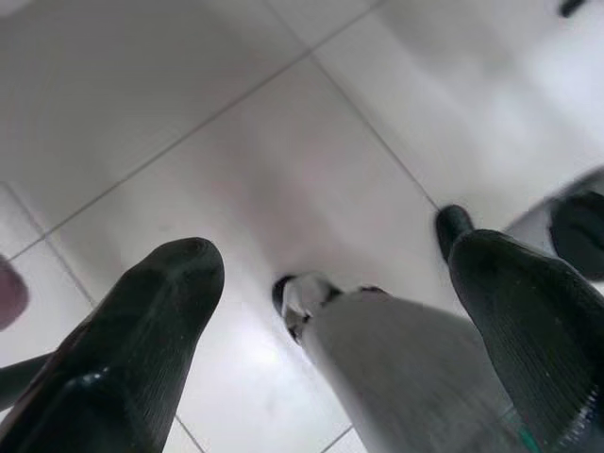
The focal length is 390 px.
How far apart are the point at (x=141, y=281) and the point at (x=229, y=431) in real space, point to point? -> 58.9 cm
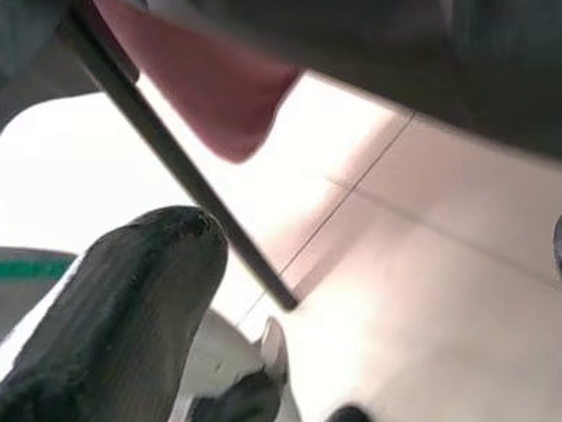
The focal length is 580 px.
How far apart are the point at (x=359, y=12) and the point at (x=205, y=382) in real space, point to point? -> 33.1 cm
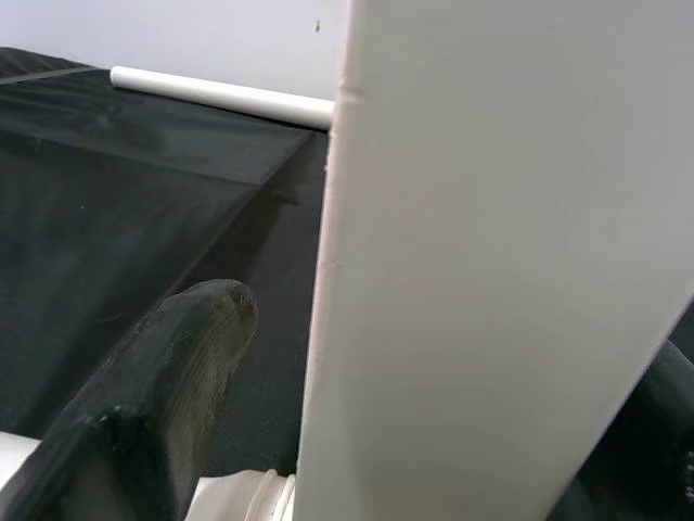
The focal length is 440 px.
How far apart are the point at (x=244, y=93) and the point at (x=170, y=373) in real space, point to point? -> 52.9 cm
